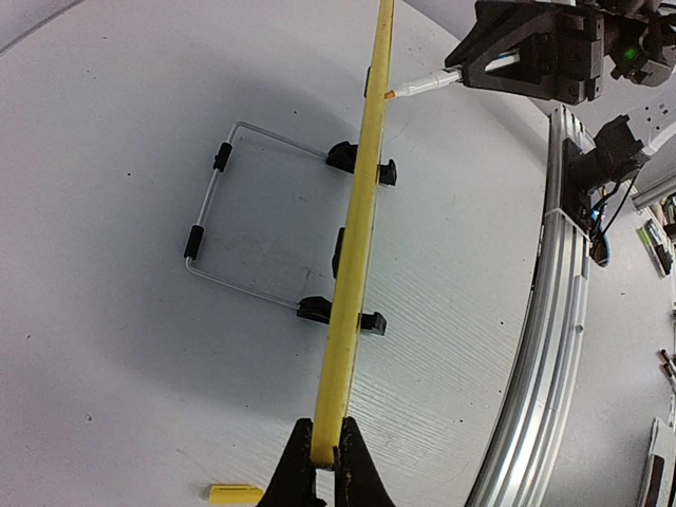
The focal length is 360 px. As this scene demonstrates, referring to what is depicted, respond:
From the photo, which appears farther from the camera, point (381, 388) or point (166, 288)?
point (381, 388)

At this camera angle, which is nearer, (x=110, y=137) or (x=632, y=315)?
(x=110, y=137)

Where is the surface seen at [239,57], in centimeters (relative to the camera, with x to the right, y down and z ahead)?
(-10.5, -22.1, 37.2)

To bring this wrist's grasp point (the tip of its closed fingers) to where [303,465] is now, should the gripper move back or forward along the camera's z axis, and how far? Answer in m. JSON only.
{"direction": "back", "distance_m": 0.026}

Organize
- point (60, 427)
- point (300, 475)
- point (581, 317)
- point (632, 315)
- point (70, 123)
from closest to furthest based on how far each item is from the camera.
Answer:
point (300, 475) < point (60, 427) < point (70, 123) < point (581, 317) < point (632, 315)

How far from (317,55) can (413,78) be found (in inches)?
5.76

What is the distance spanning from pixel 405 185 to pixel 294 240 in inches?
5.80

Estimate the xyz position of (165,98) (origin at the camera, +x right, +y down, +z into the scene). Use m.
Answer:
(-0.168, -0.152, 0.321)

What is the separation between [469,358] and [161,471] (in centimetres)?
30.0

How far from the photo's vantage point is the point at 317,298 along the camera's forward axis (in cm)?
29.7

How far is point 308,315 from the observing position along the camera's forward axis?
28.8cm

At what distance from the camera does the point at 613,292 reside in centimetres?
47.5

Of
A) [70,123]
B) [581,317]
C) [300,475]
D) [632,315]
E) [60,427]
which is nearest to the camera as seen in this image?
[300,475]

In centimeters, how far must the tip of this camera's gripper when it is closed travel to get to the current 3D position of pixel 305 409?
19.0

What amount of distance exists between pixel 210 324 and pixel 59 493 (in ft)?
0.63

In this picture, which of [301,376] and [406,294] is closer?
[301,376]

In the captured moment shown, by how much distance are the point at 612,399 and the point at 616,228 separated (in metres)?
0.34

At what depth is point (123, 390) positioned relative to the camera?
0.22 m

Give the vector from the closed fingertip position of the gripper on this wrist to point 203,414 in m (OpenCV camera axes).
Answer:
(-0.094, 0.074, 0.145)

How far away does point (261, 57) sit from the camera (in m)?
0.38

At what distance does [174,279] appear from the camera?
0.27m

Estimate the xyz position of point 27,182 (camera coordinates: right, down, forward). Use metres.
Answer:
(-0.274, -0.059, 0.244)

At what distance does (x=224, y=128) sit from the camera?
331 millimetres

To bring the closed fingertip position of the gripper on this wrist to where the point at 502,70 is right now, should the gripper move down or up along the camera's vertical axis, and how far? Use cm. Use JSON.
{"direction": "up", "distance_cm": 16.7}

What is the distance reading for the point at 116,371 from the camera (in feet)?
0.74

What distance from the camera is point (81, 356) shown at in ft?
0.72

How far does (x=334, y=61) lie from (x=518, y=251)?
1.114 ft
